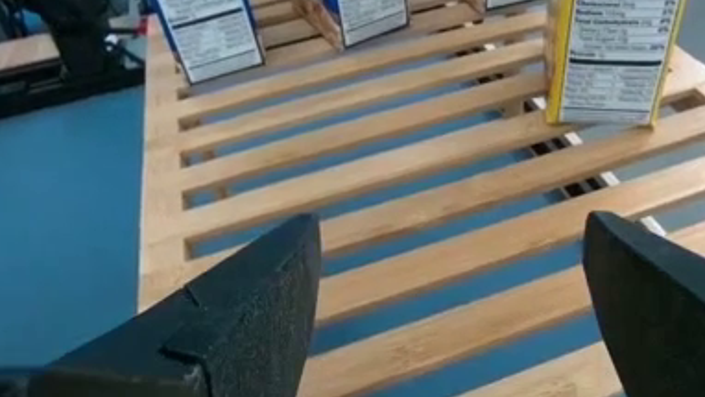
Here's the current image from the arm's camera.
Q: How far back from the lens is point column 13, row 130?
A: ~621 mm
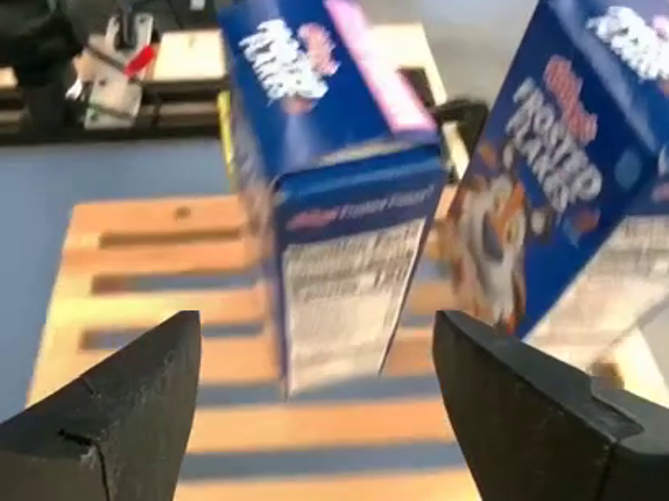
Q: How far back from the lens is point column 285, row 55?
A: ~132 mm
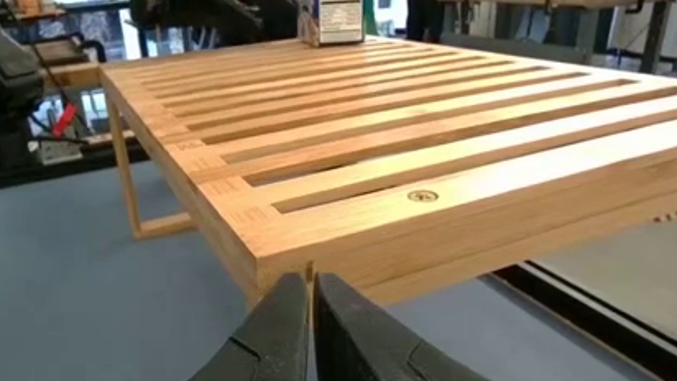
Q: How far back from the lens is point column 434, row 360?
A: ~70 mm
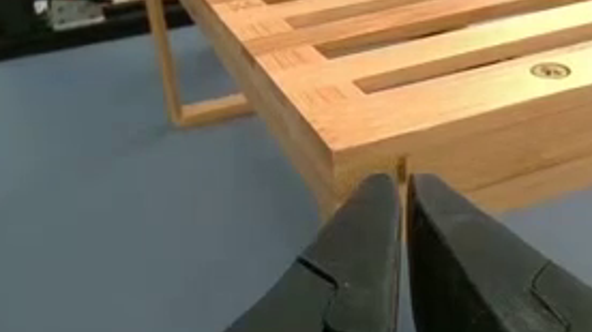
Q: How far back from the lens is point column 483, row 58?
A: ~153 mm
